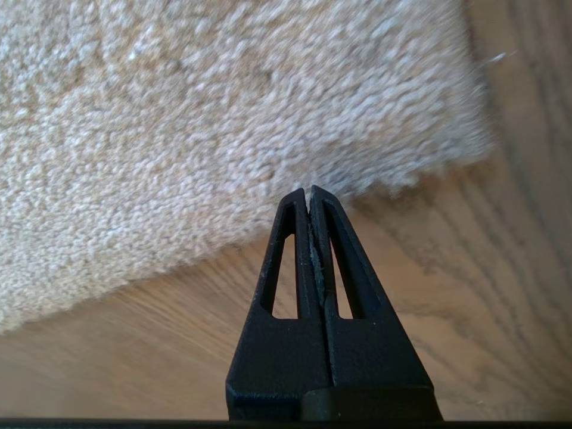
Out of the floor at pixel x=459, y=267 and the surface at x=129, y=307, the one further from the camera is the surface at x=129, y=307.
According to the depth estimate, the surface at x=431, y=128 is 12.9 centimeters from the camera.
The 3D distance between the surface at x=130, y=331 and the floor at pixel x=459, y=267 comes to 20.4 centimeters.
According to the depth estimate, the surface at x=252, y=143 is 13.7 centimeters from the camera.
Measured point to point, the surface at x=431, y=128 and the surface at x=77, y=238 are 15.3 centimeters apart.
